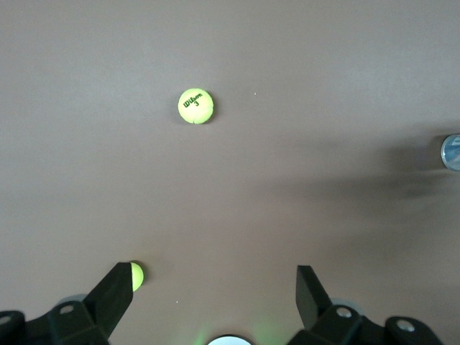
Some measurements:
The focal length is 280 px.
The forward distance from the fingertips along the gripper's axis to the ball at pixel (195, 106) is 15 in.
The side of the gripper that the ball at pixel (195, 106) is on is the left.
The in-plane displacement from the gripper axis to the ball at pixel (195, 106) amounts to 2 in to the left and 6 in up.
